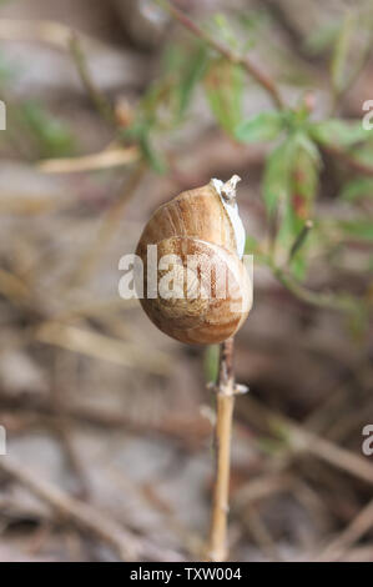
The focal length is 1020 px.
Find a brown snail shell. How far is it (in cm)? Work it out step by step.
Position in the image: (212, 246)
Edge pixels: (188, 191), (206, 344)
Apparent size = sqrt((206 - 188)^2 + (344 - 191)^2) = 154 px
Physical size ≈ 2.7 cm
Distance from the camera = focal length * physical size / apparent size = 1020 * 2.7 / 154 = 17.9 cm
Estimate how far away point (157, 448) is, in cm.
29.0
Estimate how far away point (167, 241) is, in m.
0.18
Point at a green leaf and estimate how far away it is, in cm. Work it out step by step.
Position in the image: (342, 51)
Edge pixels: (334, 89), (351, 11)
Apparent size = sqrt((351 - 334)^2 + (89 - 11)^2) = 80 px
Physical size ≈ 2.0 cm
Distance from the camera = focal length * physical size / apparent size = 1020 * 2.0 / 80 = 25.5 cm
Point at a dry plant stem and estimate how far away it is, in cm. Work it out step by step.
Position in the image: (222, 453)
Edge pixels: (217, 558), (230, 339)
Apparent size = sqrt((230 - 217)^2 + (558 - 339)^2) = 219 px
Physical size ≈ 4.3 cm
Distance from the camera = focal length * physical size / apparent size = 1020 * 4.3 / 219 = 20.0 cm
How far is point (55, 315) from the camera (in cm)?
31.1
